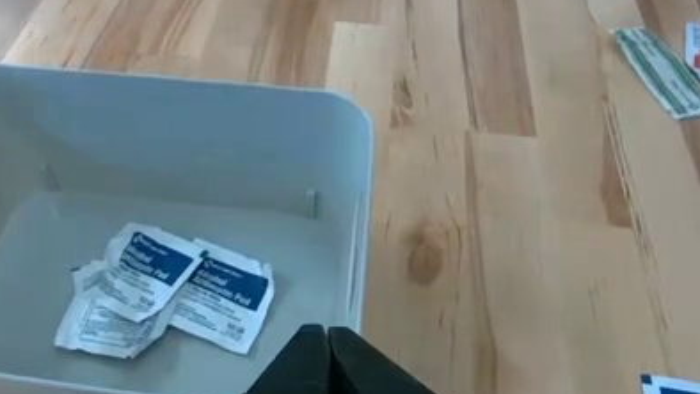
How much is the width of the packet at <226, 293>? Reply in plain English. The breadth of the packet at <226, 293> is about 4.2 cm.
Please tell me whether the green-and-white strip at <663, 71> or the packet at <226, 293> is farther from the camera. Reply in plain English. Between the packet at <226, 293> and the green-and-white strip at <663, 71>, the one that lies farther from the camera is the green-and-white strip.
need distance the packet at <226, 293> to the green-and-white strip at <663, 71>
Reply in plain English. The 3D distance between the packet at <226, 293> and the green-and-white strip at <663, 71> comes to 33.4 cm.
